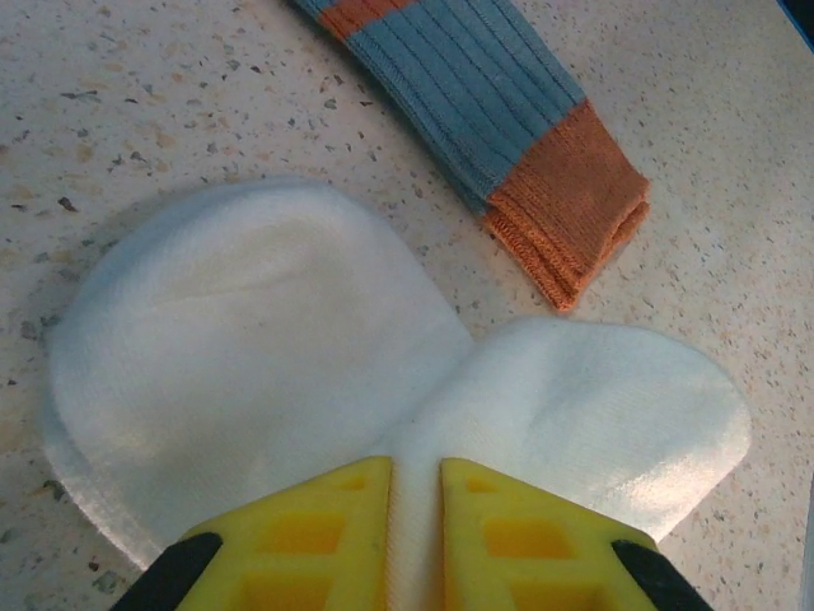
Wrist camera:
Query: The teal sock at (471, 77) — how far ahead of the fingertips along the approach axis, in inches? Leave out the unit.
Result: 4.1
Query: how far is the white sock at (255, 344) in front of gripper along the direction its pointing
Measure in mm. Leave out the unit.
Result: 19
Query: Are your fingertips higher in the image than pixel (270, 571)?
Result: yes
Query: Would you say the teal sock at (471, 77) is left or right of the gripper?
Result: right
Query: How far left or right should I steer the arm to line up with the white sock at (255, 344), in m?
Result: left: 0.033
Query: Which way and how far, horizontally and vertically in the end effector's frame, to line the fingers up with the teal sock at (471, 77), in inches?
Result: right: 0.7, then up: 2.6
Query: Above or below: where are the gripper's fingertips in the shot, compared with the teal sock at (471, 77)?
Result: below
